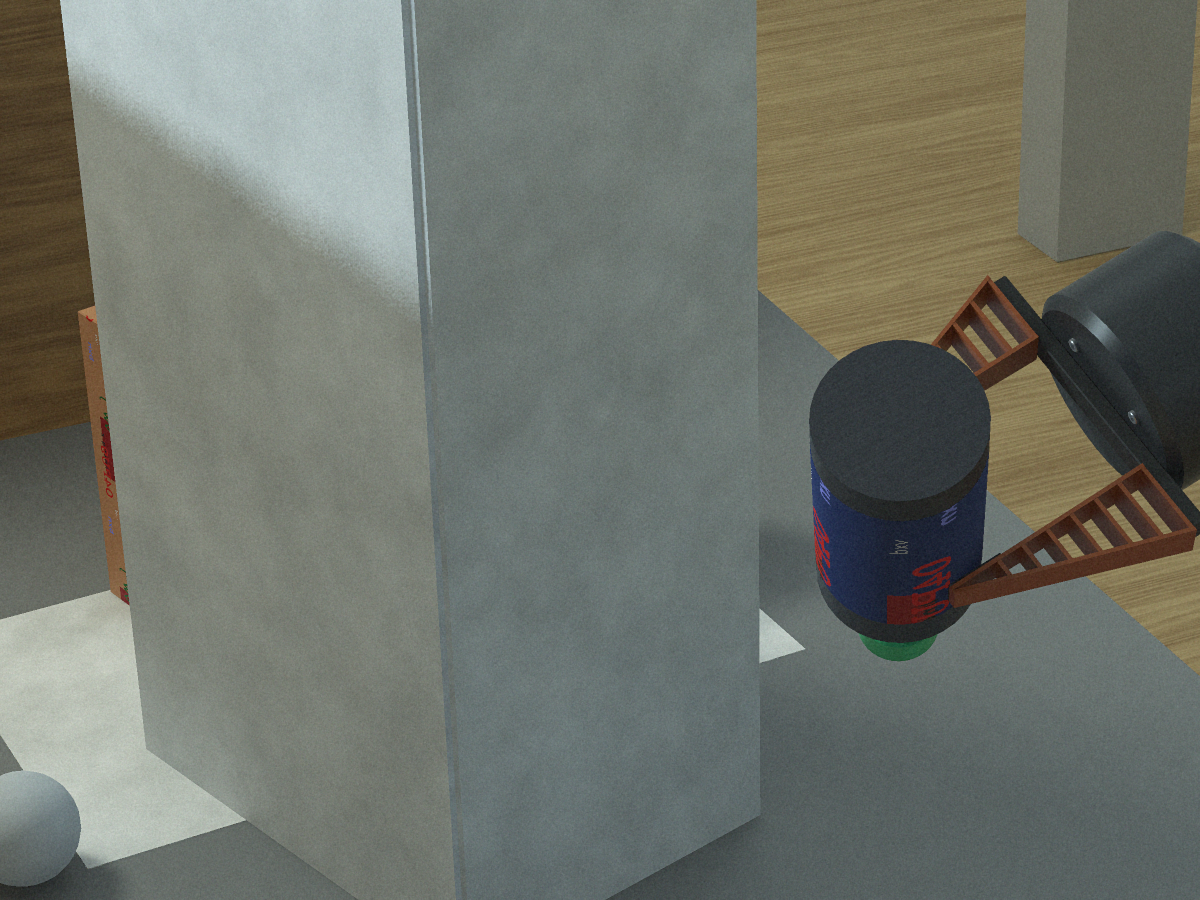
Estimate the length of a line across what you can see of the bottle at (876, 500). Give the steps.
Actual span ≈ 5.6 cm
Endpoints: (813, 500), (985, 500)
Apparent span = 985 − 813 = 172 px
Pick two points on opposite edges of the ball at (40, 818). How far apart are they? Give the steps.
Actual span ≈ 5.3 cm
Endpoints: (40, 773), (40, 882)
Apparent span = 882 − 773 = 109 px
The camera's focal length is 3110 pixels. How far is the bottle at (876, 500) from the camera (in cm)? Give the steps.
Distance from the camera = focal length × actual span ÷ apparent span = 3110 × 5.6 ÷ 172 = 101.3 cm
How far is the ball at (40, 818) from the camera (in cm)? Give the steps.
Distance from the camera = focal length × actual span ÷ apparent span = 3110 × 5.3 ÷ 109 = 151.2 cm
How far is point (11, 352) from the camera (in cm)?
202.5
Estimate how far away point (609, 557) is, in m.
1.43
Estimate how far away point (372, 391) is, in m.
1.36
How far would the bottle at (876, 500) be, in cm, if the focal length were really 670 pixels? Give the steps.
Distance from the camera = focal length × actual span ÷ apparent span = 670 × 5.6 ÷ 172 = 21.8 cm
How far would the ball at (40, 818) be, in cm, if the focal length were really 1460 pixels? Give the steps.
Distance from the camera = focal length × actual span ÷ apparent span = 1460 × 5.3 ÷ 109 = 71.0 cm
